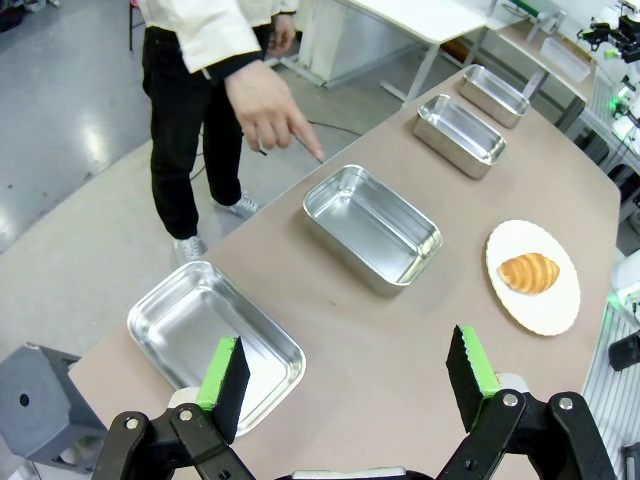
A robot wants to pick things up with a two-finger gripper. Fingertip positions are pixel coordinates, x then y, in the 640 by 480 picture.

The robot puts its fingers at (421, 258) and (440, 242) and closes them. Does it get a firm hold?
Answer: No

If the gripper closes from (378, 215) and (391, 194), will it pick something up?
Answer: Yes

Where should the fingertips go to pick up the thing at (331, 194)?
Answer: [[288, 201], [328, 214]]

